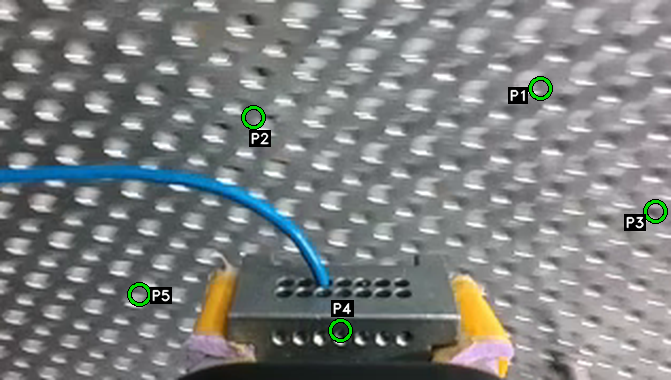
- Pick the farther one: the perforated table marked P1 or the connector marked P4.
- the perforated table
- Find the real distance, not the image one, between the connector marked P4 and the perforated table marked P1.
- ~161 mm
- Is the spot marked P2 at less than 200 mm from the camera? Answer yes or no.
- no
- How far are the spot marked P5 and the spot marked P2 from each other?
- ~109 mm
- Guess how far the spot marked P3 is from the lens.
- ~272 mm
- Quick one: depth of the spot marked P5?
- ~298 mm
